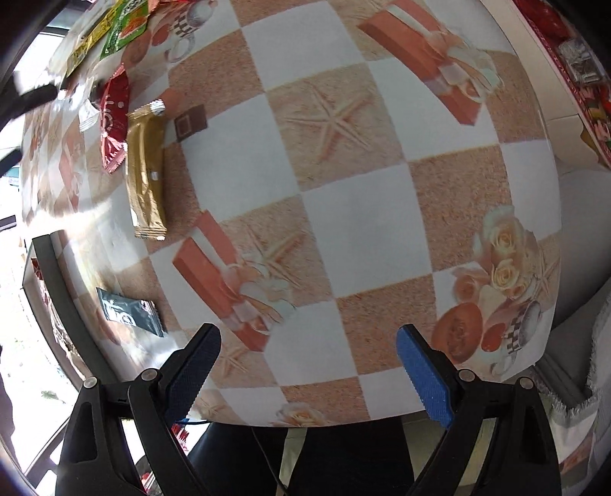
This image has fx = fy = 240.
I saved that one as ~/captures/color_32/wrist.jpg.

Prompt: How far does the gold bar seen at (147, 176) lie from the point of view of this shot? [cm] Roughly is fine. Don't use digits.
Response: Twelve centimetres

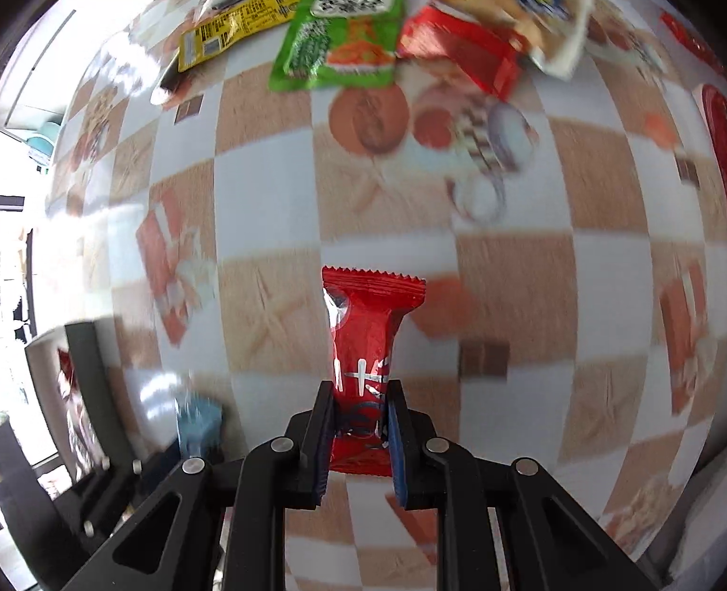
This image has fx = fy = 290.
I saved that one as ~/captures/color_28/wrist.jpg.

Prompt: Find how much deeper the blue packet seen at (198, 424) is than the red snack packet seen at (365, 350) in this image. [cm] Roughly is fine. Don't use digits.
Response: Five centimetres

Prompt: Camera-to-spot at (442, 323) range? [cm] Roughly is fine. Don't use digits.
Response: Thirteen centimetres

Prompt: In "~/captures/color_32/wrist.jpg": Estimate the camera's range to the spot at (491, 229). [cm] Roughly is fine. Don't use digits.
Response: Eleven centimetres

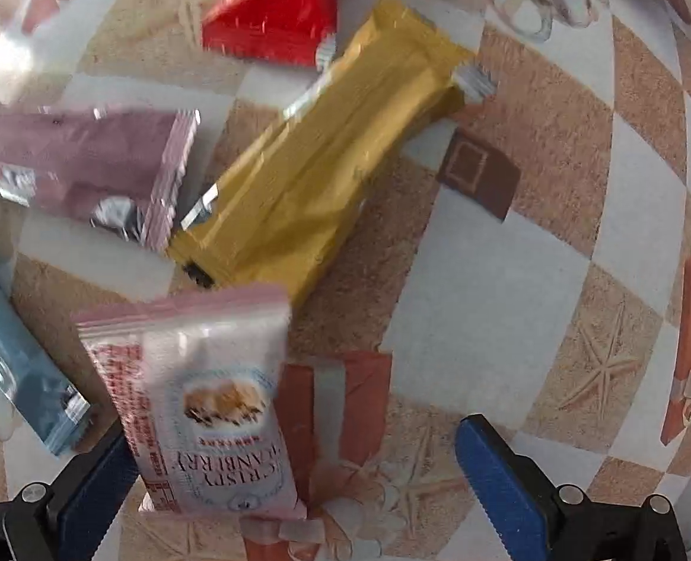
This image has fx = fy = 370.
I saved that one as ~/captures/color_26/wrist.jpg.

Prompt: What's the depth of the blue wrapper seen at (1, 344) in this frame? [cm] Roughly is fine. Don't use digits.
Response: Eight centimetres

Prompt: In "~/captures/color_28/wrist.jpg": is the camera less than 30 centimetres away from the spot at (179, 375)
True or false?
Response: True

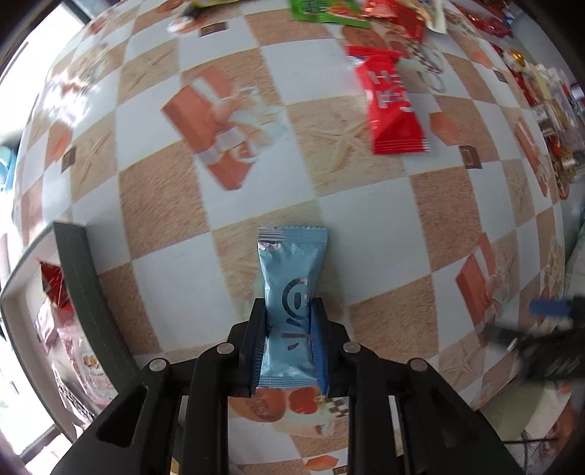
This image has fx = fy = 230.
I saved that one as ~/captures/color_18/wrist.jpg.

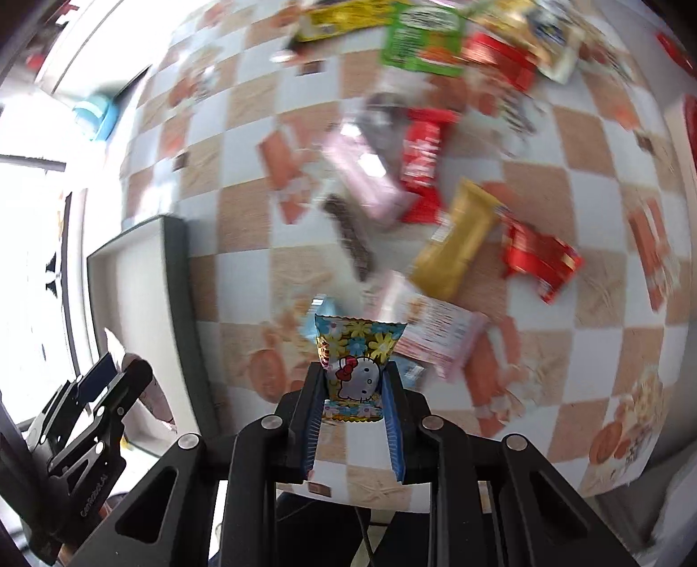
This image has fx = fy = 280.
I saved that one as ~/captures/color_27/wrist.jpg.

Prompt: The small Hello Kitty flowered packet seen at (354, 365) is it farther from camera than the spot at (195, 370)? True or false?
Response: False

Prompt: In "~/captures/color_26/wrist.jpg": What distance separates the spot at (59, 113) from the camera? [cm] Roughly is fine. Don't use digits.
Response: Nine centimetres

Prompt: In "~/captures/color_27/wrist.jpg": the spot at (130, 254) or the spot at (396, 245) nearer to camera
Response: The spot at (396, 245)

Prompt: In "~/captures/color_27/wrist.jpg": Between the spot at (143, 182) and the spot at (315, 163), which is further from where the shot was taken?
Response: The spot at (143, 182)

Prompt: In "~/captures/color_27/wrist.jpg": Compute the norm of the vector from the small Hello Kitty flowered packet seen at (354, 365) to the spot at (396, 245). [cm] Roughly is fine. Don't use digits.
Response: Thirteen centimetres

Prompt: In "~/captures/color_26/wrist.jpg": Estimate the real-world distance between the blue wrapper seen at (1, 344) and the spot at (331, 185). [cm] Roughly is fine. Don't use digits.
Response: Twelve centimetres

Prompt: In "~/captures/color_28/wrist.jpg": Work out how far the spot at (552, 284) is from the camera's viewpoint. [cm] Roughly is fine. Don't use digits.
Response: Twelve centimetres

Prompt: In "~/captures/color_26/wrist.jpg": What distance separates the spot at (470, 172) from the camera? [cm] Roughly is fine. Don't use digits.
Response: Eleven centimetres

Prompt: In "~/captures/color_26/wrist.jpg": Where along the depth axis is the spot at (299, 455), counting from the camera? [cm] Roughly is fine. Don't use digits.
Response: Eleven centimetres

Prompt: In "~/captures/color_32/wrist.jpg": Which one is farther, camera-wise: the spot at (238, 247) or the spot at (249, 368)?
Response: The spot at (249, 368)

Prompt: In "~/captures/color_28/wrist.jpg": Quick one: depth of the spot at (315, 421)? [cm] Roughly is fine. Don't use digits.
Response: Nine centimetres

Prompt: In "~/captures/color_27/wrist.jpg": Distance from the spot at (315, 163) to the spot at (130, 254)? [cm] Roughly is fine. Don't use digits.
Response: Twenty-nine centimetres

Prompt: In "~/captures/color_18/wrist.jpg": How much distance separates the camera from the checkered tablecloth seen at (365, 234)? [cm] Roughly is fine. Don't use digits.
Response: Thirteen centimetres

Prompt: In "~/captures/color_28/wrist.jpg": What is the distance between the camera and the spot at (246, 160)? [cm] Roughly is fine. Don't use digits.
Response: Fourteen centimetres

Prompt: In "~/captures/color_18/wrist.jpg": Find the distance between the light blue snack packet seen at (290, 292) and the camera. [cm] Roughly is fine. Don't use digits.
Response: Eleven centimetres

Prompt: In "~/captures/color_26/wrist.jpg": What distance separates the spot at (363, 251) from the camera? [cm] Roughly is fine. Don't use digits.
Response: Eleven centimetres

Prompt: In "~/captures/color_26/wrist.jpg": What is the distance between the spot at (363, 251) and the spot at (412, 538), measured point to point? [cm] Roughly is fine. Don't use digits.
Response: Twelve centimetres

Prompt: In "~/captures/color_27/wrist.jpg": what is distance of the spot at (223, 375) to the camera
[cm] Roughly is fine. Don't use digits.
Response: Twenty-six centimetres

